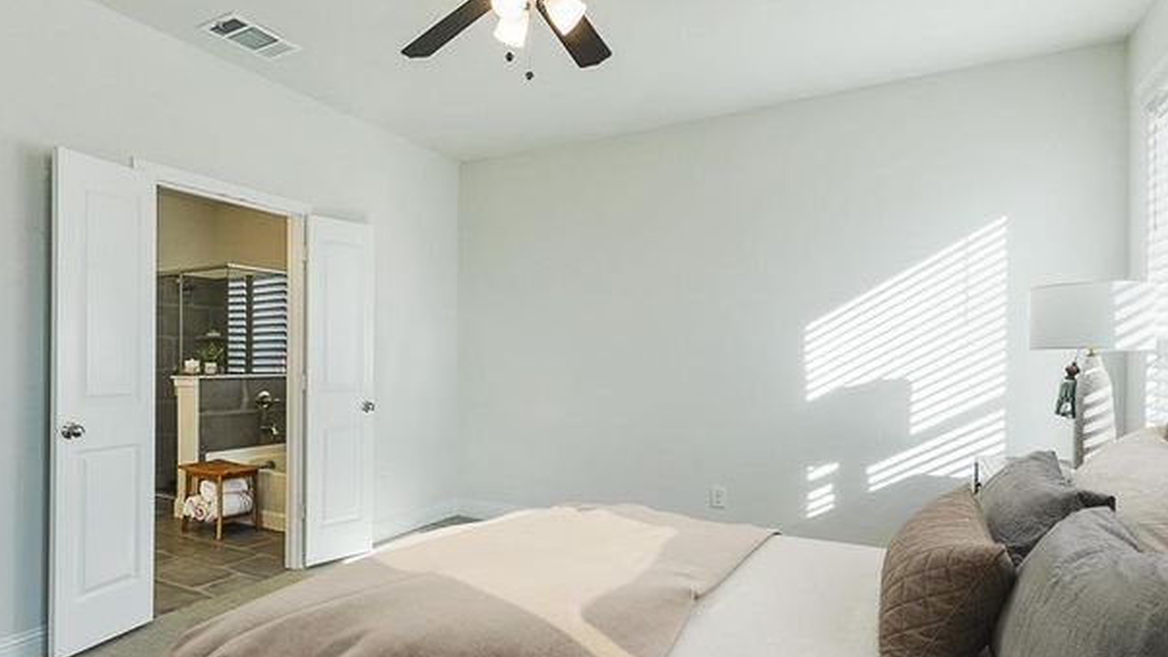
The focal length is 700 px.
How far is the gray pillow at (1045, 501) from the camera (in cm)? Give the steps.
Edge pixels: (1009, 557), (1114, 497)
Actual size ~ 25.8 cm
Apparent size = sqrt((1114 - 1009)**2 + (557 - 497)**2) = 121 px
Depth = focal length * actual size / apparent size = 700 * 25.8 / 121 = 149.3 cm
